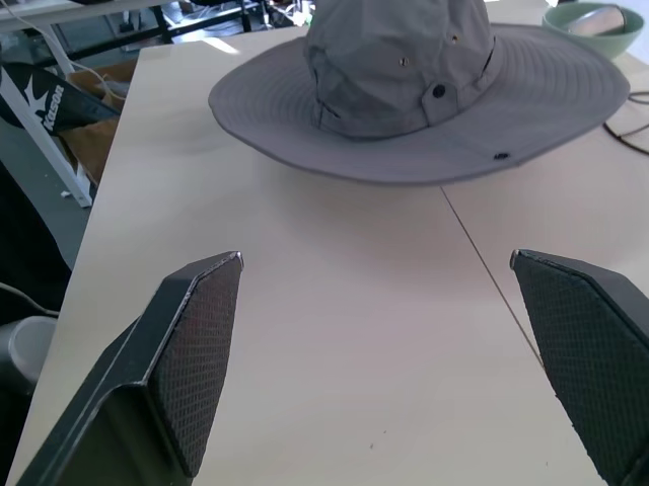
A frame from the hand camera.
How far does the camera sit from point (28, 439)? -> Its depth is about 26.9 cm.
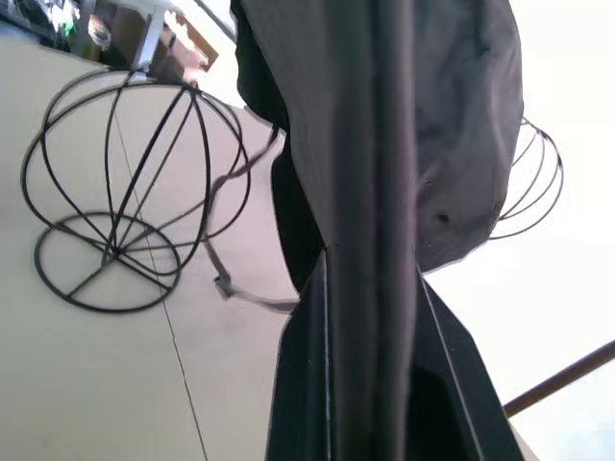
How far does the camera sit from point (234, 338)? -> Its depth is about 35.5 cm.
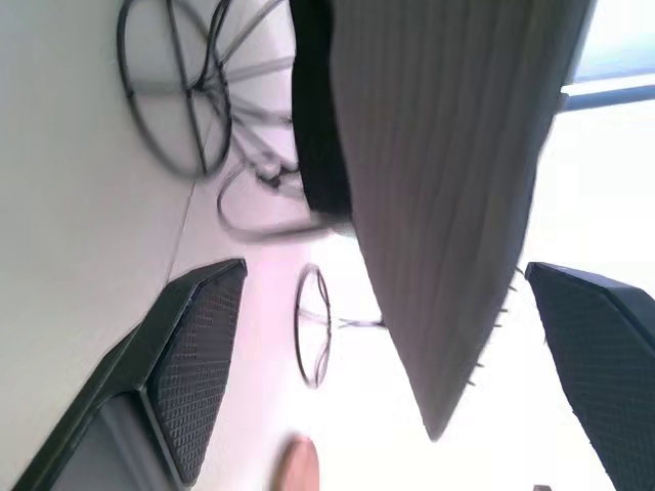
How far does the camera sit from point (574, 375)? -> Its depth is about 8.2 cm.
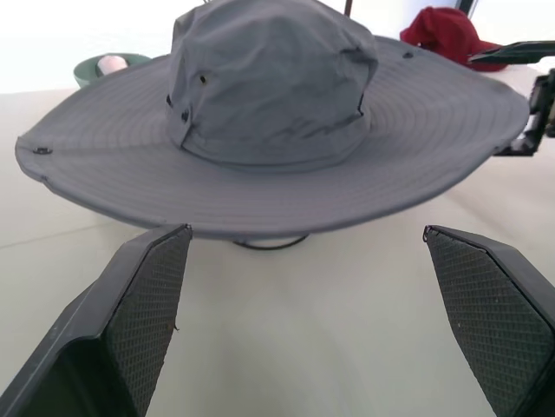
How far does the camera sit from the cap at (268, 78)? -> Its depth is about 21.4 cm.
